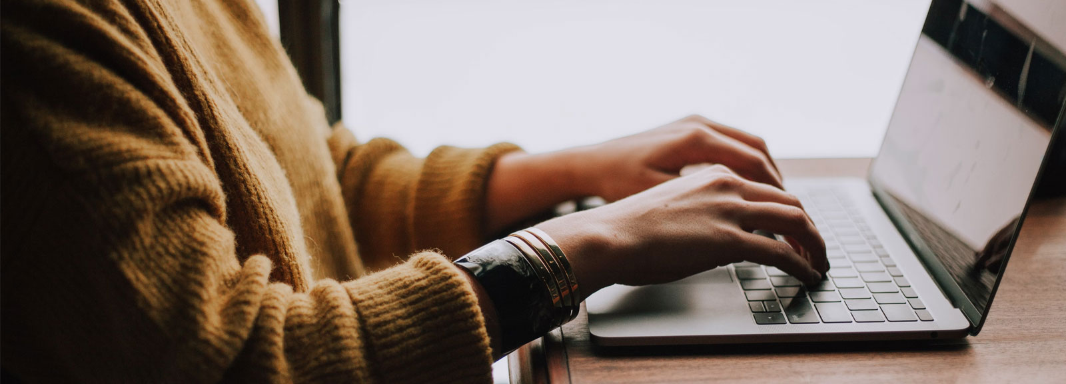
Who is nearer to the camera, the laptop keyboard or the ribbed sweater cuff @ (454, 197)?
the laptop keyboard
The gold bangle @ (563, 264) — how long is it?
0.056 metres
